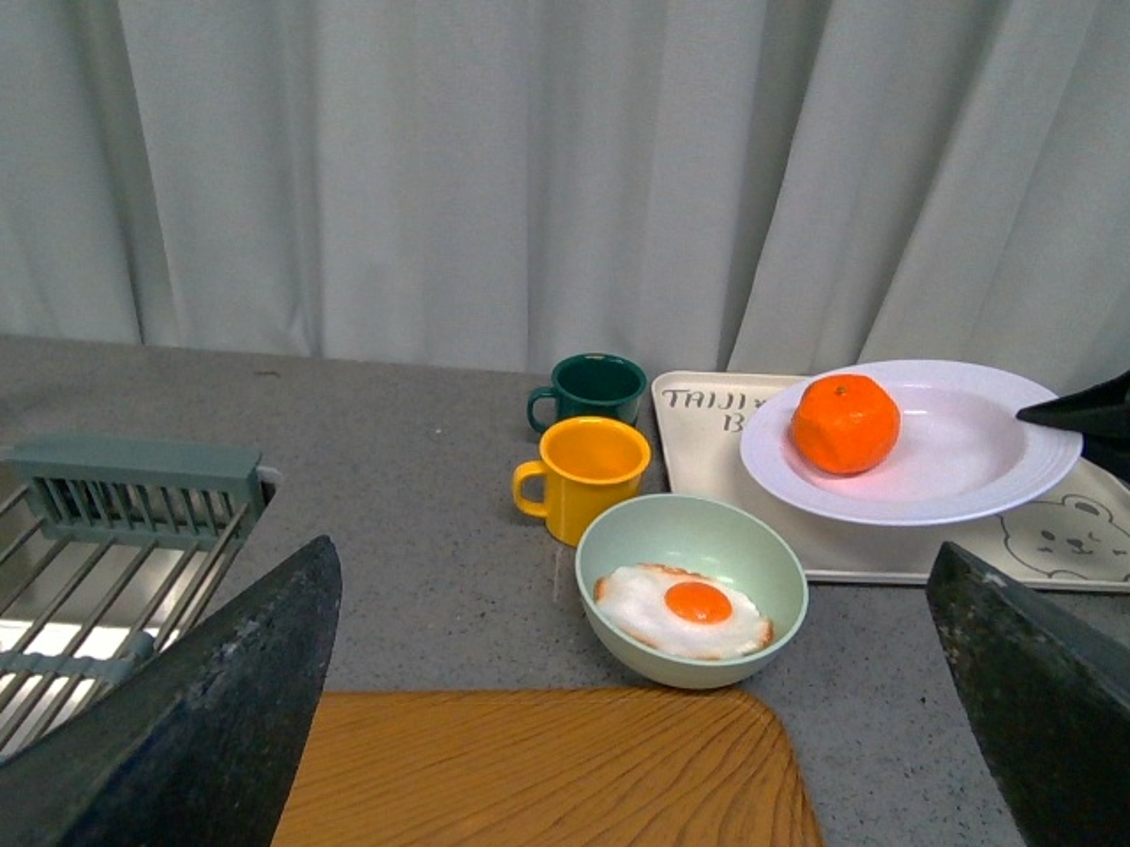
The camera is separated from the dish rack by 57 centimeters.
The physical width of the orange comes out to 7 centimeters.
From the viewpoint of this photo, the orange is 51 centimeters away.
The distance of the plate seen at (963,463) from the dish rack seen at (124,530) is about 65 centimeters.
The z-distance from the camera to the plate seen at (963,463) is 50 centimeters.
